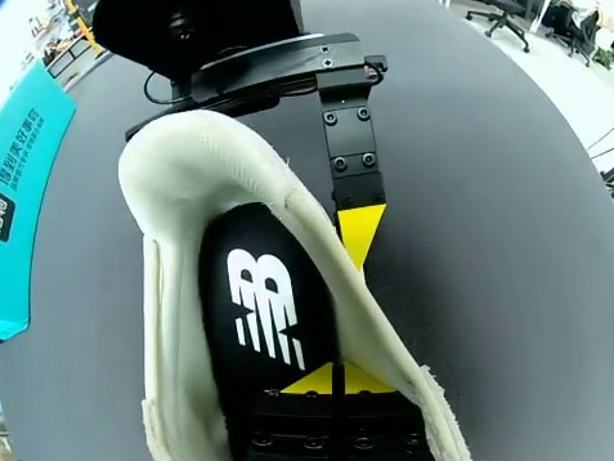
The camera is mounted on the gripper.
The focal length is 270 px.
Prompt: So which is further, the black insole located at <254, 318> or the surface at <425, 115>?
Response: the surface at <425, 115>

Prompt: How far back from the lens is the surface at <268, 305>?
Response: I'd estimate 10.8 centimeters.

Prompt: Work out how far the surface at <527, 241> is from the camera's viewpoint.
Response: It's 15.1 centimeters away.

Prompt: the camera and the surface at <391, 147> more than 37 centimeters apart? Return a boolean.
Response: False

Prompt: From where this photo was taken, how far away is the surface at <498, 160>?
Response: Roughly 17.9 centimeters from the viewpoint.

